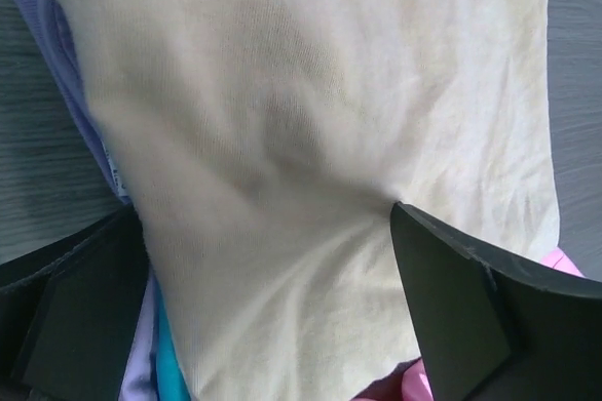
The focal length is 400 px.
Input: The pink cloth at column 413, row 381 within 10 centimetres of the fingers' ends?
1: Yes
2: No
Output: 2
